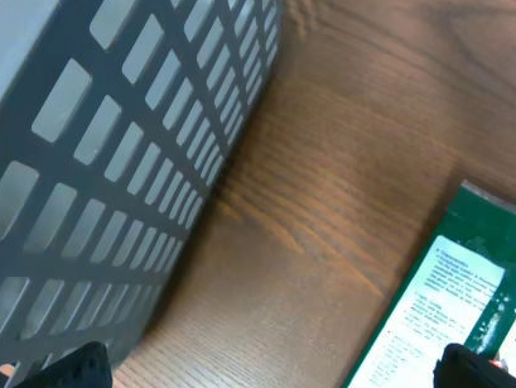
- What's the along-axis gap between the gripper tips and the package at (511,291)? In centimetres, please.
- Roughly 16.1 centimetres.
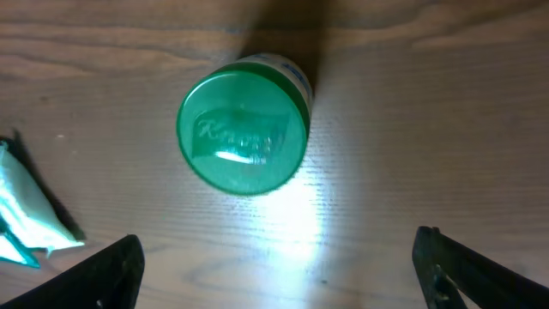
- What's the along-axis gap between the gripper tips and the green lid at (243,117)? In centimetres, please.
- Roughly 5.1 centimetres.
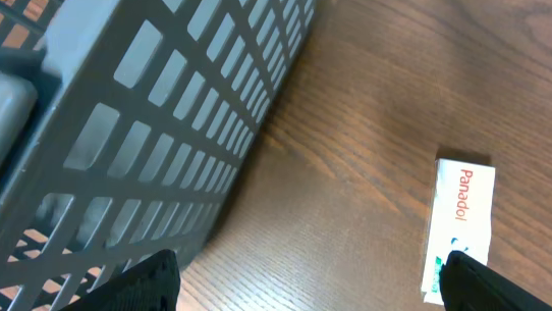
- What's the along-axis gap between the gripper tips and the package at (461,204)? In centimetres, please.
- Roughly 16.8 centimetres.
